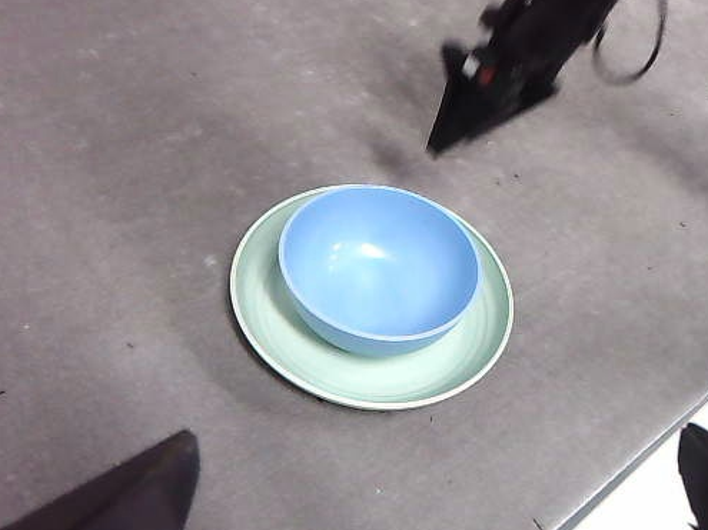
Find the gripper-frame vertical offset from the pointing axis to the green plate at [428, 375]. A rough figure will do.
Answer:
The gripper should go 14 centimeters down.
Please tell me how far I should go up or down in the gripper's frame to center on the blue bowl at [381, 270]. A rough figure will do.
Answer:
You'd move 9 centimeters down.
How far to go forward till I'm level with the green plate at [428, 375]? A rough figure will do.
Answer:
29 centimeters.
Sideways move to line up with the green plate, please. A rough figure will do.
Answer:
About 1 centimeter left.
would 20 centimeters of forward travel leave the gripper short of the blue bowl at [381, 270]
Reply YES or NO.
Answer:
YES
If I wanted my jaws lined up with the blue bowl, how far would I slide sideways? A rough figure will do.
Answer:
Maybe 5 centimeters left.
